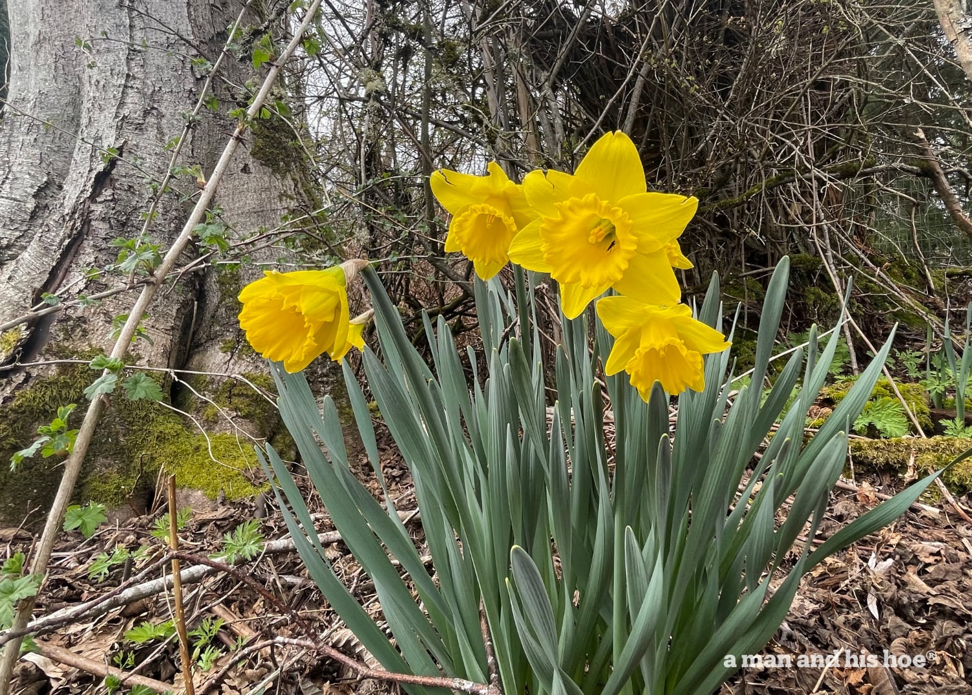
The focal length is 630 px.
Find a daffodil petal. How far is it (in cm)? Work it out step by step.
Location: (658, 217)
Endpoints: (631, 223), (698, 207)
Size in pixels = √((698 - 631)² + (223 - 207)²) = 69 px
Actual size ≈ 3.6 cm
Distance = focal length × actual size / size in pixels = 630 × 3.6 / 69 = 32.9 cm
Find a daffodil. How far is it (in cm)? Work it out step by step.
Location: (604, 228)
Endpoints: (527, 199), (690, 263)
Size in pixels = √((690 - 527)² + (263 - 199)²) = 175 px
Actual size ≈ 9.1 cm
Distance = focal length × actual size / size in pixels = 630 × 9.1 / 175 = 32.8 cm
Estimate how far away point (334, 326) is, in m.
0.329
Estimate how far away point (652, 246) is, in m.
0.321
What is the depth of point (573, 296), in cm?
33.4
